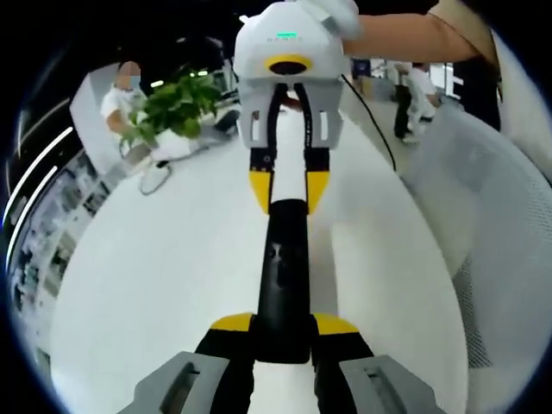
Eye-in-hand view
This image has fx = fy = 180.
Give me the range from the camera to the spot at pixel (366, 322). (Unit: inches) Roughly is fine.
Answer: It's 6 in away.
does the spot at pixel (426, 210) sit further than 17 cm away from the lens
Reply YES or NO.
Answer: YES
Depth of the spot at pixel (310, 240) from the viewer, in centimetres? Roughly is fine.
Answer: Around 22 cm.
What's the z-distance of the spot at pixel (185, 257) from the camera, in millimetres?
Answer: It's roughly 238 mm from the lens.
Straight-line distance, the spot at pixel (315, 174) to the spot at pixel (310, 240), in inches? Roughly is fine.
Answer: Close to 4 in.
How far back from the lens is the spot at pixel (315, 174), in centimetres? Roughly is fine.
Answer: The camera is 16 cm from the spot at pixel (315, 174).
